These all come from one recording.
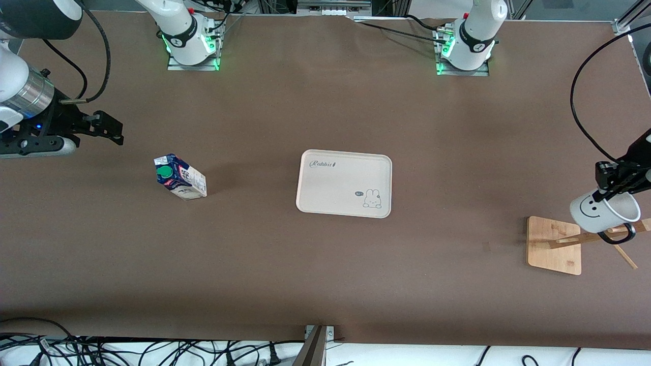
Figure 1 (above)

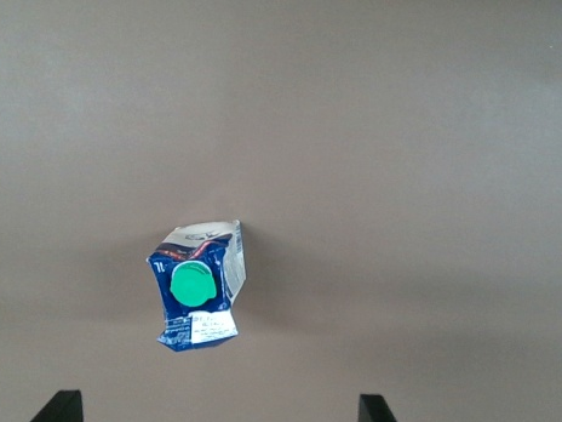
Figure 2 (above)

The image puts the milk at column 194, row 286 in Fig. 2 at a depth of 34.1 centimeters.
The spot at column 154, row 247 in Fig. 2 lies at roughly 53.8 centimeters from the camera.
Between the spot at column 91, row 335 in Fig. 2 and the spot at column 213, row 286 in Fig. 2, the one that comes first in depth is the spot at column 213, row 286 in Fig. 2.
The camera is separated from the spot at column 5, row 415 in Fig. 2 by 54.7 centimeters.
